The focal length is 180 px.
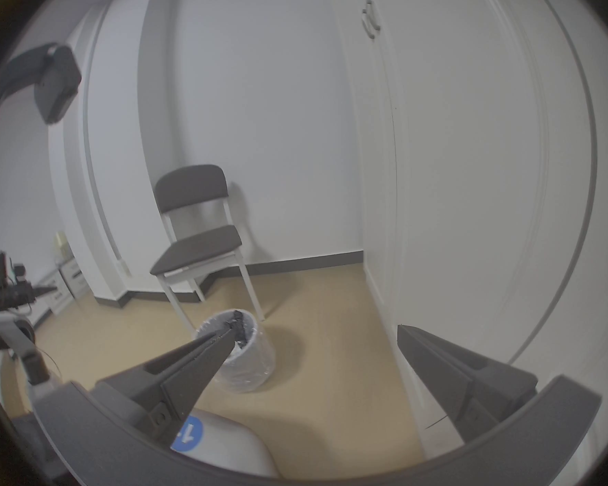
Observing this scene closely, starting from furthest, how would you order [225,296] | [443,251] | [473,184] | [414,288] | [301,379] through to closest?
1. [225,296]
2. [301,379]
3. [414,288]
4. [443,251]
5. [473,184]

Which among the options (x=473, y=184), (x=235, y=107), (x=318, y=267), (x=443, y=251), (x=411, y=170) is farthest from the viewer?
(x=318, y=267)

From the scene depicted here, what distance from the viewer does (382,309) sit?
2.202 ft

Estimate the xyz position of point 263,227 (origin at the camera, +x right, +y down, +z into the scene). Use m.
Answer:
(-0.262, -0.102, 1.125)

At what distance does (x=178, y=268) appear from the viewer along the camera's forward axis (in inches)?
23.11

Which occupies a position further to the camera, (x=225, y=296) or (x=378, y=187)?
(x=225, y=296)

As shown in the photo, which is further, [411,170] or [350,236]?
[350,236]

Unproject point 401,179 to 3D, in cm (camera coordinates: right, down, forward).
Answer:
(23.2, -15.2, 37.7)

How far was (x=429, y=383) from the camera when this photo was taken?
0.176 feet

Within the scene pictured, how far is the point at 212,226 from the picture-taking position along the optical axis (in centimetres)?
112.2

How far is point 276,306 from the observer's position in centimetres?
94.1

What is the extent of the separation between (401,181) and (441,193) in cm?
15.1

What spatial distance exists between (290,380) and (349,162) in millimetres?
1078

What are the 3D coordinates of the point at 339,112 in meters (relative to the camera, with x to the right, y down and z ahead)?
(0.187, -0.708, 0.819)

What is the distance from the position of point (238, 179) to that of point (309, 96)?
2.033ft

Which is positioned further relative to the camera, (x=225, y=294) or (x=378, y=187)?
(x=225, y=294)

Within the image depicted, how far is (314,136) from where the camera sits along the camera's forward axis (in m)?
0.883

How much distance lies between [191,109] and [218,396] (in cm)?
146.2

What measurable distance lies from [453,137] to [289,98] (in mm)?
932

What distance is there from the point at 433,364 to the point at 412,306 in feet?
1.400

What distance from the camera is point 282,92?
78.4 centimetres

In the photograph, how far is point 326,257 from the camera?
3.909ft

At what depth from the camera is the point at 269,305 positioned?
3.134 feet
